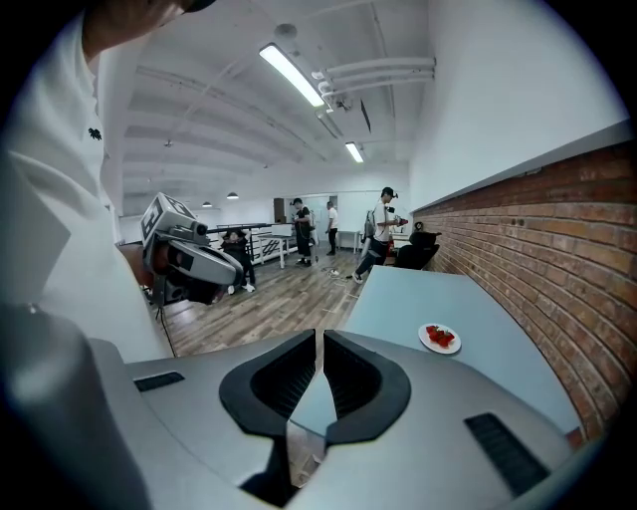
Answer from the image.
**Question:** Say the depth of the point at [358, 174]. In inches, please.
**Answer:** Approx. 175.3 in.

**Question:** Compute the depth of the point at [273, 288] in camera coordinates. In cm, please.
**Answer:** Approx. 239.2 cm.

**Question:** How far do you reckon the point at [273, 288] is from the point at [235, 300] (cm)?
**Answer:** Approx. 62.8 cm.

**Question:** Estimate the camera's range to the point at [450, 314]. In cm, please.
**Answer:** Approx. 51.0 cm.

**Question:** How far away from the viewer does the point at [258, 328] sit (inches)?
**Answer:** Approx. 57.9 in.

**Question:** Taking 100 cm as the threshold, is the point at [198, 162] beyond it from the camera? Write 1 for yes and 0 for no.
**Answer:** 1

